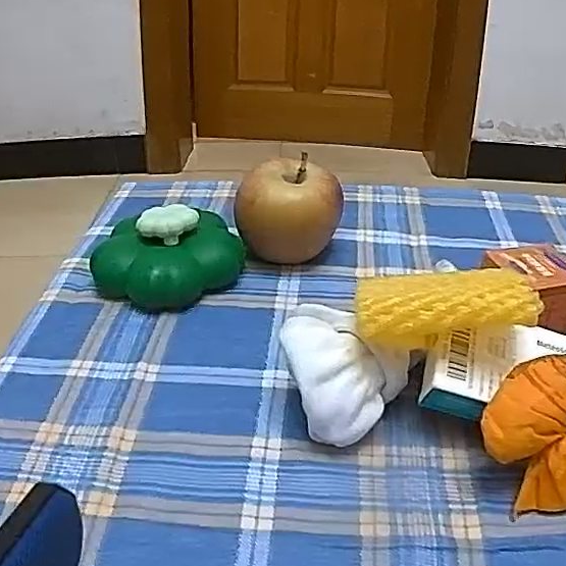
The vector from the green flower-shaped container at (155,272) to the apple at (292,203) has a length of 0.090 m.
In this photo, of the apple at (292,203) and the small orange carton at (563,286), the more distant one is the apple.
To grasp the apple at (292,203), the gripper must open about 0.065 m.
